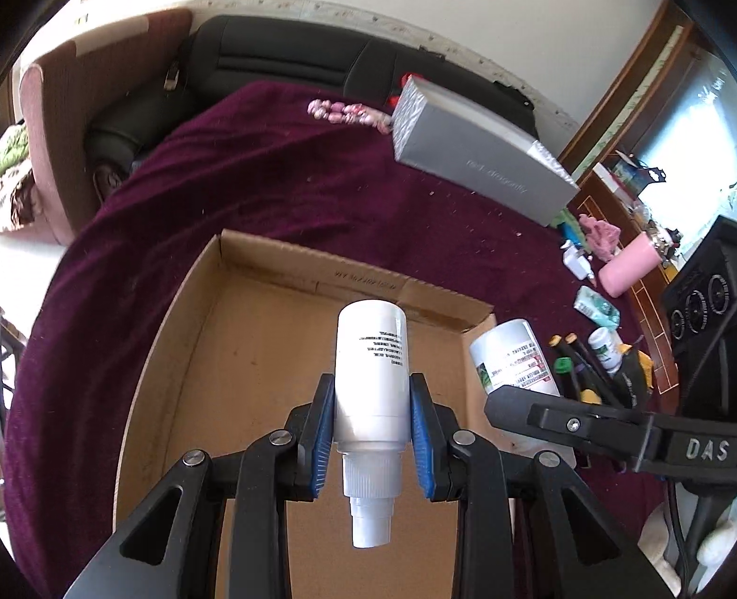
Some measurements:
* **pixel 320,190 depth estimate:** 27 centimetres
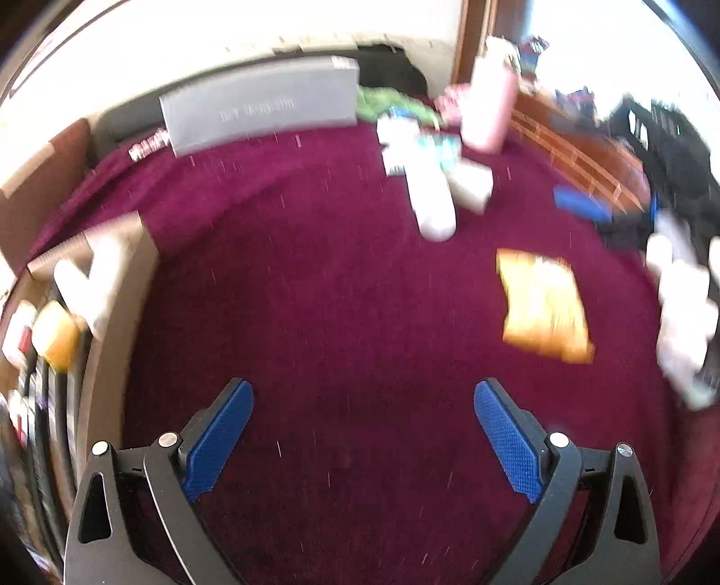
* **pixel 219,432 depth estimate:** 8 centimetres
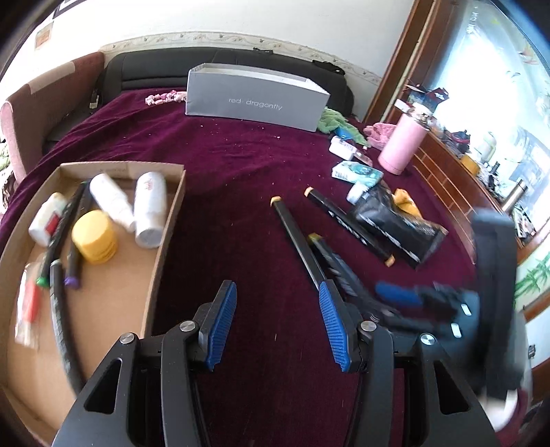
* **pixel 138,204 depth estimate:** 16 centimetres
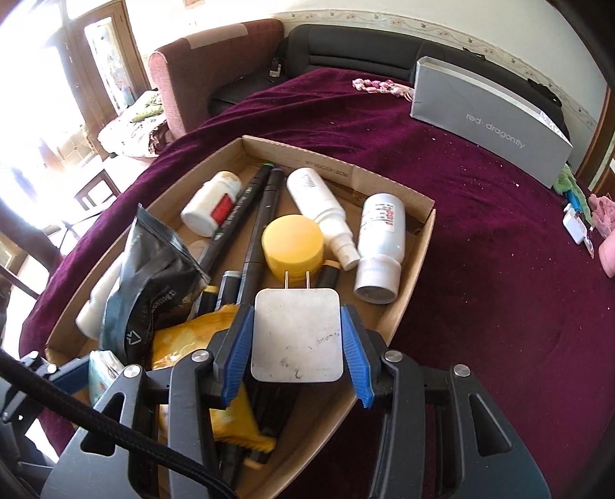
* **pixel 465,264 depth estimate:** 17 centimetres
